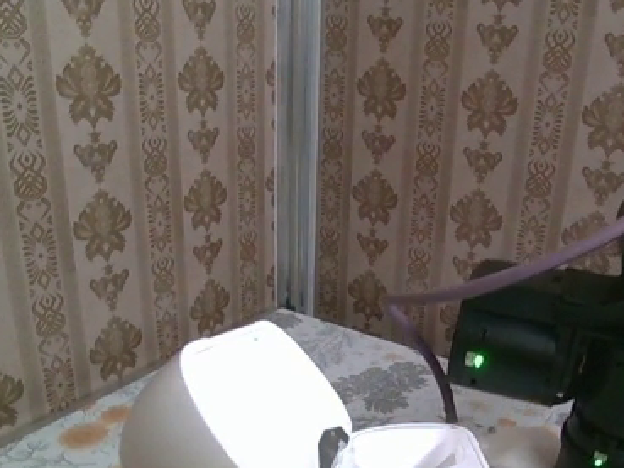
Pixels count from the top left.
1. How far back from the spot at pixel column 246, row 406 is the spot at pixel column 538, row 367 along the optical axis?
Relative to the spot at pixel column 246, row 406, the spot at pixel column 538, row 367 is further back by 9.8 inches.
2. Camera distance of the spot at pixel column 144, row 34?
Measured from the camera, the spot at pixel column 144, row 34 is 27.5 inches away.
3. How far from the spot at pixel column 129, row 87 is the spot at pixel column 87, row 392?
The real-world distance between the spot at pixel column 87, row 392 and the spot at pixel column 129, row 87 is approximately 12.5 inches.
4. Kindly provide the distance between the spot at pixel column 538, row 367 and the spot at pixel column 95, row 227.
A straight line from the spot at pixel column 538, row 367 to the spot at pixel column 95, row 227 would be 19.7 inches long.
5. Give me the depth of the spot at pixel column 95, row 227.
The spot at pixel column 95, row 227 appears at a camera distance of 27.2 inches.
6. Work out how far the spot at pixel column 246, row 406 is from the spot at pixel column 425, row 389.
The spot at pixel column 425, row 389 lies at a distance from the spot at pixel column 246, row 406 of about 26.0 inches.
